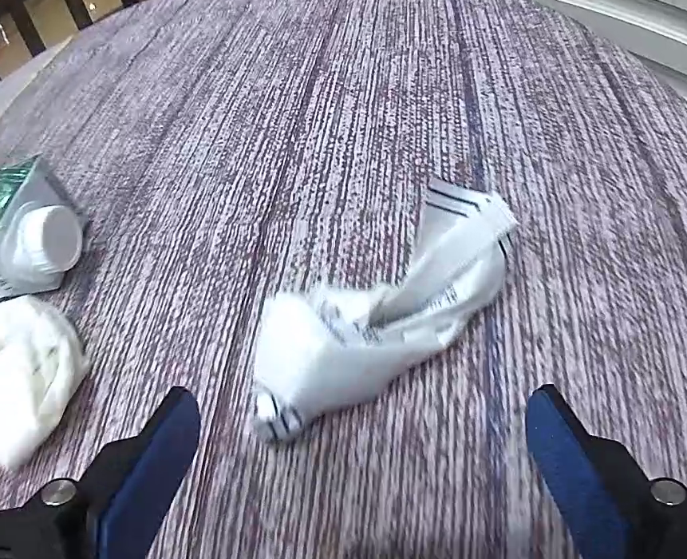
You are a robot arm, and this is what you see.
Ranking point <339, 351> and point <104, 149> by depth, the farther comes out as point <104, 149>.
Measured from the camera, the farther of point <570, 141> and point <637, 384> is point <570, 141>.
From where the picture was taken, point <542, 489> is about 114 mm away.
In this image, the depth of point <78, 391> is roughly 164 mm.
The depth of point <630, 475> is 73 mm.
